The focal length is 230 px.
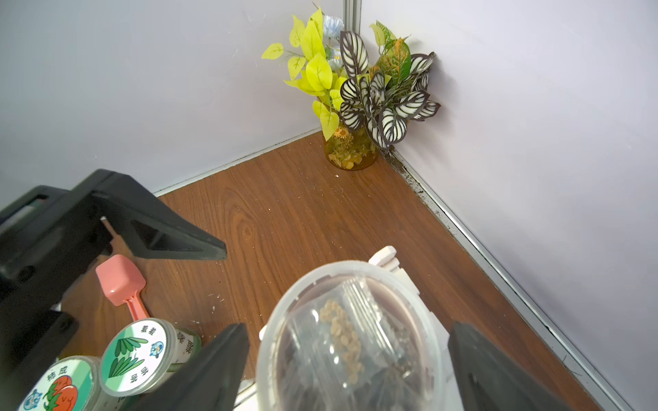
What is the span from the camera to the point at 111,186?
14.5cm

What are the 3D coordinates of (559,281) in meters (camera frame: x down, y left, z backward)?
(0.115, -0.361, -0.381)

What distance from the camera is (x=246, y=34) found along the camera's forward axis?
0.446 meters

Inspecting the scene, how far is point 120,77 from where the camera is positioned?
39.9 cm

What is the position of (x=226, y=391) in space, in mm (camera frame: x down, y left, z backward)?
(61, 41, -81)

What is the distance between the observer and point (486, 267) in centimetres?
46.0

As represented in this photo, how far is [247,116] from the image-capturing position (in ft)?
1.828

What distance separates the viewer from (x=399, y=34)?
1.494 feet

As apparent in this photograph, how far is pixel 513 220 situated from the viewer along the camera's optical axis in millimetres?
407

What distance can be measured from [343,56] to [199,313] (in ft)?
1.530

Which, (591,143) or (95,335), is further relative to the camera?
(95,335)

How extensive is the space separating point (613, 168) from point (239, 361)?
1.324 ft

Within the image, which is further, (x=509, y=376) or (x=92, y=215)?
(x=92, y=215)

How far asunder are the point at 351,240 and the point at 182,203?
0.402 m

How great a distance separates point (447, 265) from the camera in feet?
1.516

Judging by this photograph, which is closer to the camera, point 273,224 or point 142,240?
point 142,240

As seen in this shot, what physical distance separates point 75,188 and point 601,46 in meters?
0.456

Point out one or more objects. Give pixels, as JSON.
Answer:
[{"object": "lid", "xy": [342, 321]}]
